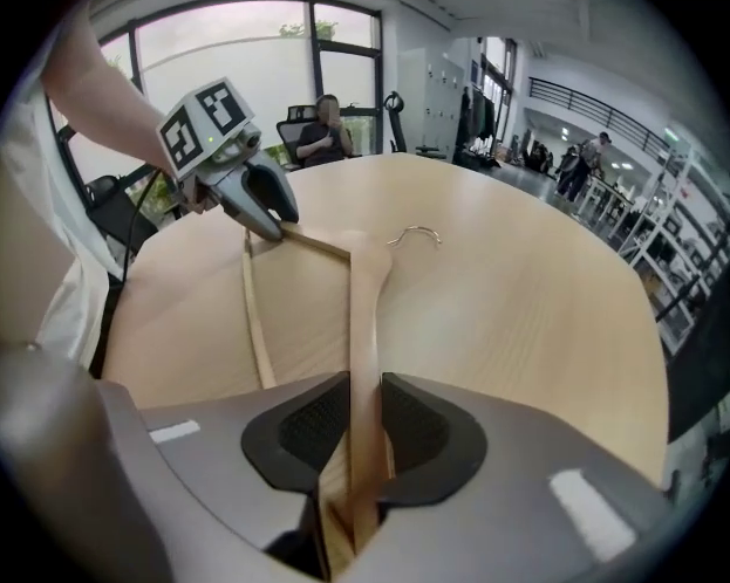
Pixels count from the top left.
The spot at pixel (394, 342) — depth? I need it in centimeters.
about 13.7 centimeters
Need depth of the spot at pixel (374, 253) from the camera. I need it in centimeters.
about 17.4 centimeters
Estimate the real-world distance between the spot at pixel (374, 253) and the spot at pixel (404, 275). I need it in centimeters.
about 4.0 centimeters
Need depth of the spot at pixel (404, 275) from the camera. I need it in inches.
about 7.2 inches
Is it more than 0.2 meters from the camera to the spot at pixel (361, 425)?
no
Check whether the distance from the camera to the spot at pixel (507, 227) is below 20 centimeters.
no
